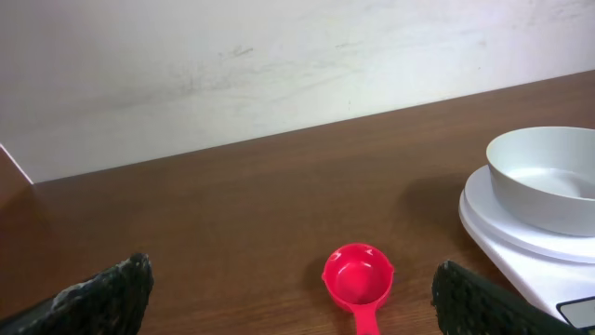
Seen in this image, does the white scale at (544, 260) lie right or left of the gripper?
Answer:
right
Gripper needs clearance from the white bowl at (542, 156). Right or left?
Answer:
left
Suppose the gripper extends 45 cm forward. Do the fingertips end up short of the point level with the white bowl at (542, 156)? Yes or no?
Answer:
no
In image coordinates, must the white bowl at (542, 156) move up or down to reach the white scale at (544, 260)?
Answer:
down
